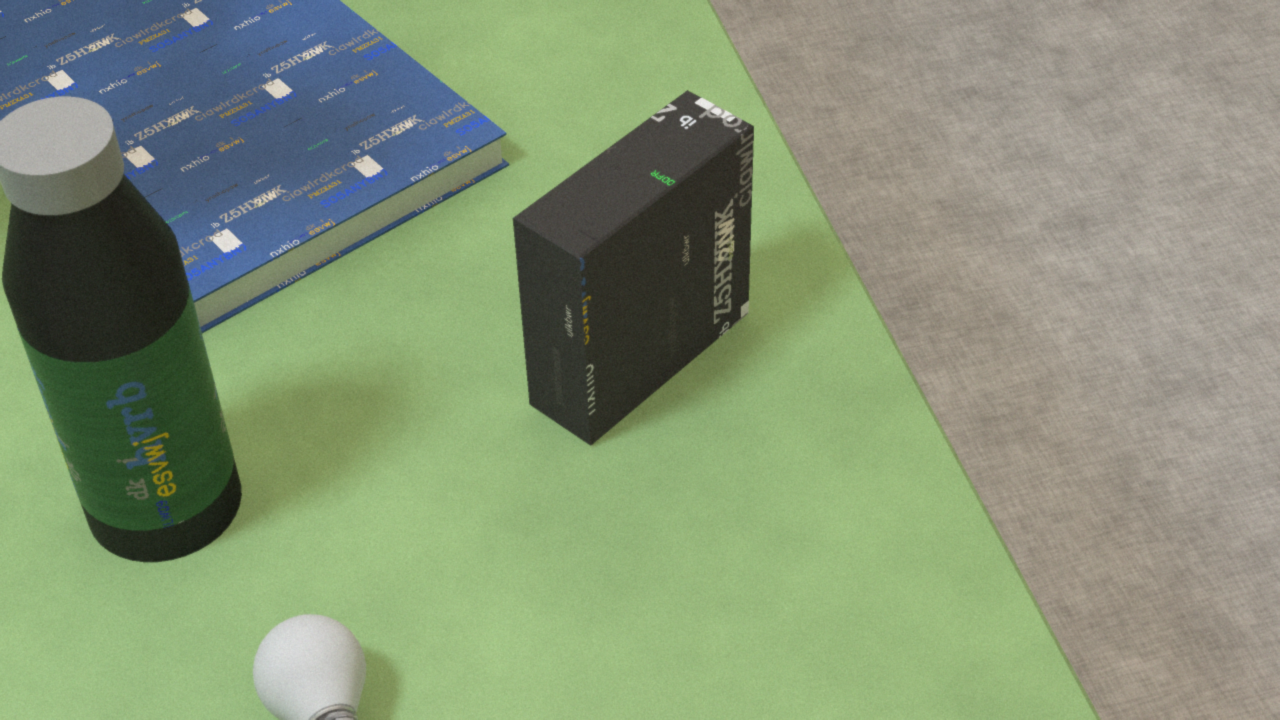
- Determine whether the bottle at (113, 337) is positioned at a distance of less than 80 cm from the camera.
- yep
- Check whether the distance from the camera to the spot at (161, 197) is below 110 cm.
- yep
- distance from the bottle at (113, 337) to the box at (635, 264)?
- 14.9 cm
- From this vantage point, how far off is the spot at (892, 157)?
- 180.1 cm
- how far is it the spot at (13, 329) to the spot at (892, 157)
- 126.0 cm
